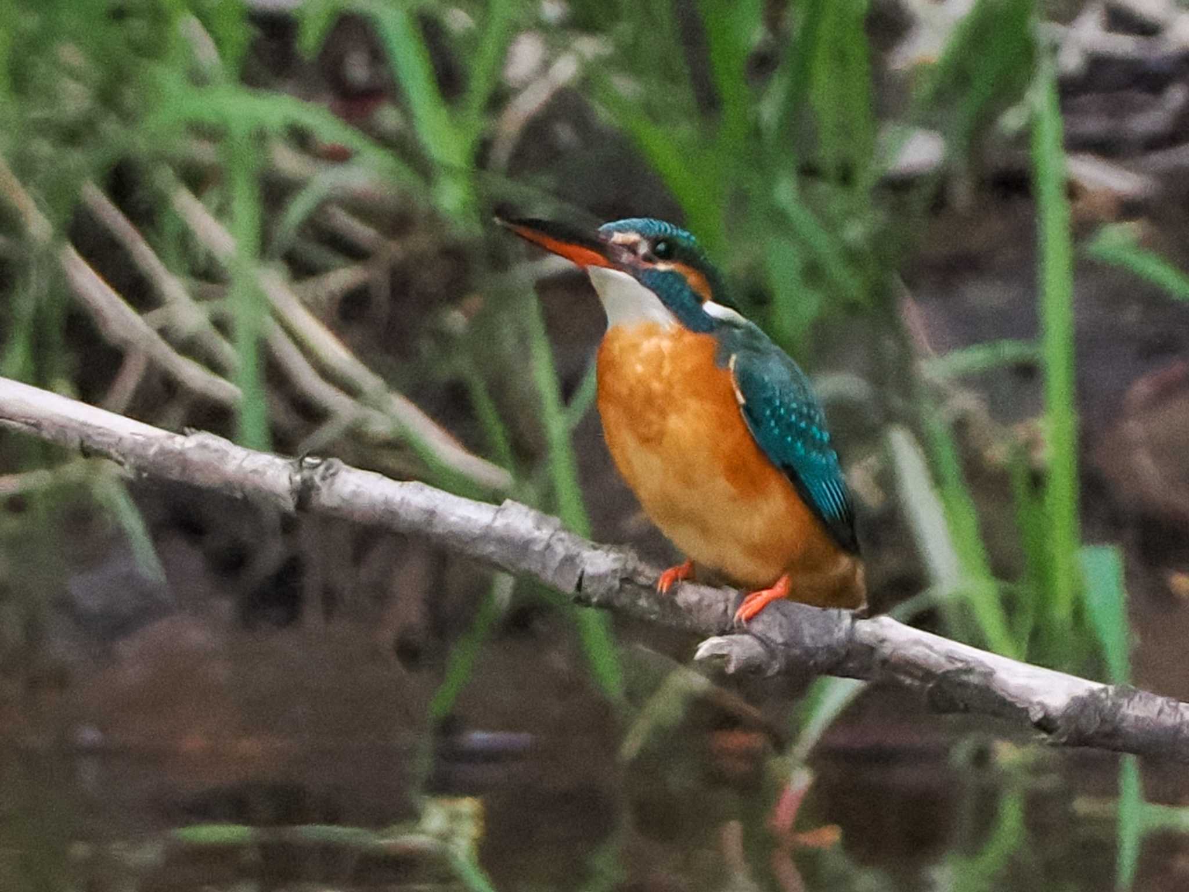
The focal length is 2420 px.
From the kingfisher at pixel 711,421 to the thin twig at pixel 338,350 it is 319 mm.
The green grass blade at pixel 1056,342 is approximately 9 mm in width.
The width across the kingfisher at pixel 711,421 works out to 55 mm.
From the lens, the thin twig at pixel 338,350 is about 930 mm away.
Looking at the kingfisher at pixel 711,421 and the green grass blade at pixel 1056,342, the one further back is the green grass blade.
